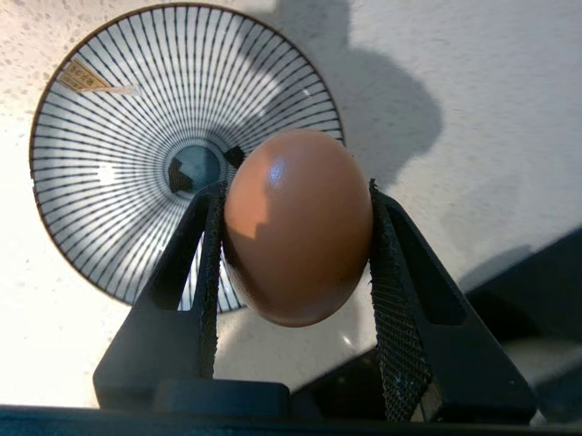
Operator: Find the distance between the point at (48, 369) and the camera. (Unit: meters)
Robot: It's 0.250 meters away.
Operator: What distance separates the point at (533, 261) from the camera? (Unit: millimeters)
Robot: I'd say 357 millimeters.
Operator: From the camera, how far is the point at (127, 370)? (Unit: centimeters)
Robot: Around 6.4 centimeters.
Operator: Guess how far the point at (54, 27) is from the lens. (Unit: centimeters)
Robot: Depth: 21.1 centimeters.
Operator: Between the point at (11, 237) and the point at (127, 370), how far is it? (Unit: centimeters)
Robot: roughly 21.9 centimeters
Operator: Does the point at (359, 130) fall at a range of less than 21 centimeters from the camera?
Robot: No
